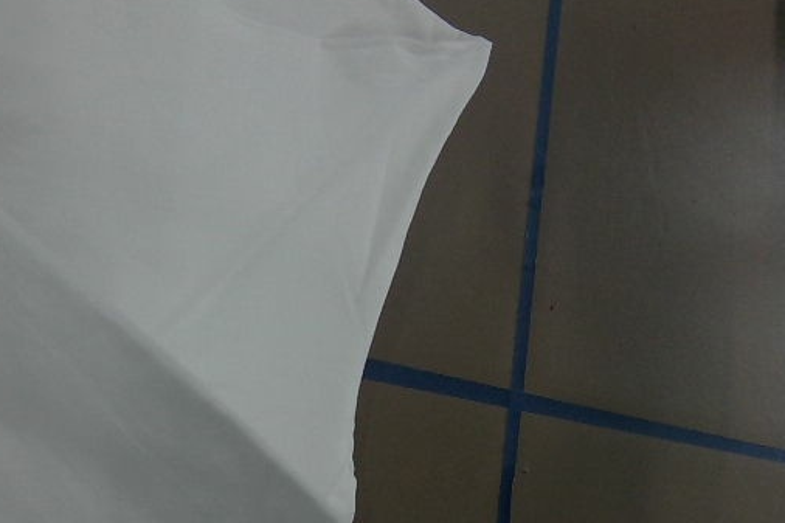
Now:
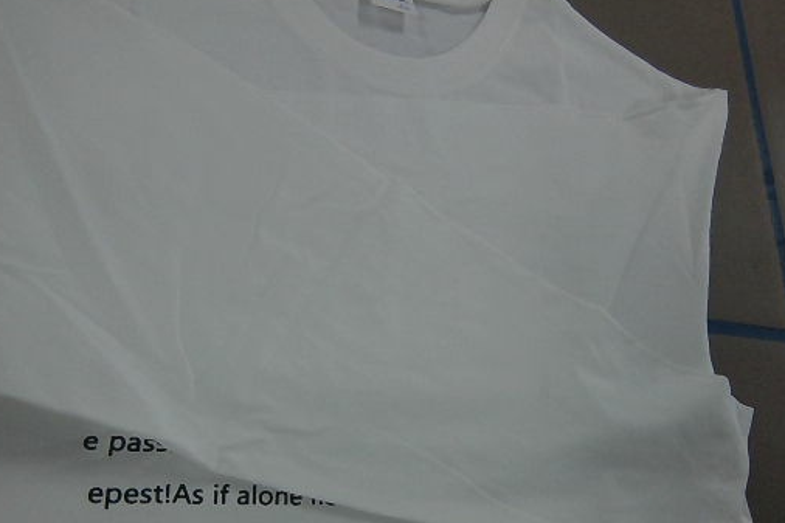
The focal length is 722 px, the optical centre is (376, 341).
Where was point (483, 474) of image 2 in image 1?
out of view
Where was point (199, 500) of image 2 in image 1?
out of view
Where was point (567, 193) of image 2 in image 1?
[176, 137]
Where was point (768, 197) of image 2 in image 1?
[527, 204]
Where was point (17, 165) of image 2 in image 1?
out of view
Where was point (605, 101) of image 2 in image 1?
[296, 12]
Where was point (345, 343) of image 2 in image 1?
out of view
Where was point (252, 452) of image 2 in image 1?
out of view
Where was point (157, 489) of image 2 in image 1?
out of view
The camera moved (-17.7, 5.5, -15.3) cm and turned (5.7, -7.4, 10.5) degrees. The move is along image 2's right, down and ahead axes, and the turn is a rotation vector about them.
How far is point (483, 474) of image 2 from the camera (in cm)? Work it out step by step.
Same point in image 1: out of view, so can't triangulate
Depth ≈ 38.5 cm
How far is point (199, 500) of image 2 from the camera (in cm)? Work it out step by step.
Same point in image 1: out of view, so can't triangulate
Depth ≈ 32.4 cm
